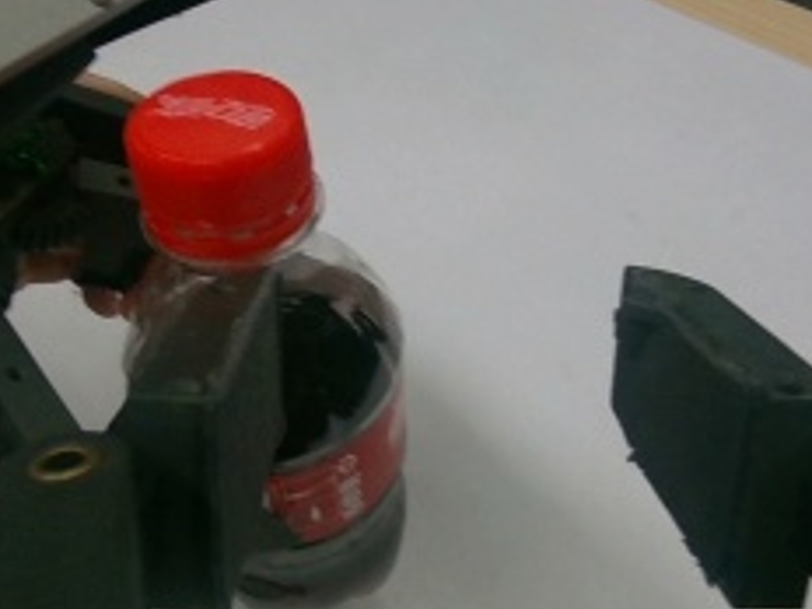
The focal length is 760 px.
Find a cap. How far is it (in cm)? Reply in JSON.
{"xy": [222, 166], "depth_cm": 12.2}
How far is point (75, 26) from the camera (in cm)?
13.5
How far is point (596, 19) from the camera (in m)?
0.499
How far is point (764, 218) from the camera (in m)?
0.374
